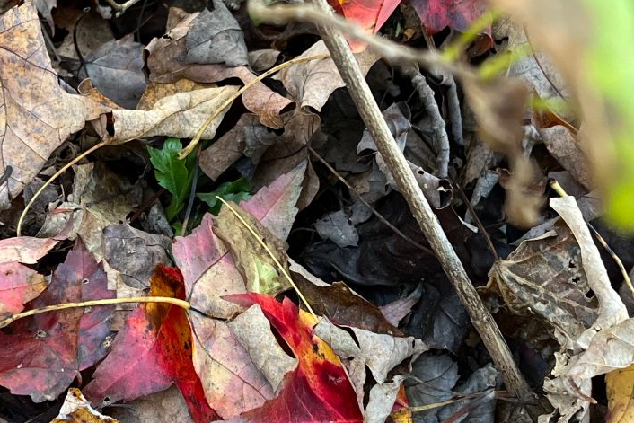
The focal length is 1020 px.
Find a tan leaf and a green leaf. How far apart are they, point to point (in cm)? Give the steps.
Tan leaf: at (14, 101), depth ≈ 48.7 cm
Green leaf: at (598, 55), depth ≈ 19.2 cm
Offset across the image ≈ 16.9 cm
Depth offset = 48.7 - 19.2 = 29.5 cm
Total distance = sqrt(offset across the image^2 + depth offset^2) = sqrt(16.9^2 + 29.5^2) = 34.0 cm
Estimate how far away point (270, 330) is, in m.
0.426
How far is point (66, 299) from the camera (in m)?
0.450
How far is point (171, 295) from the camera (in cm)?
45.6
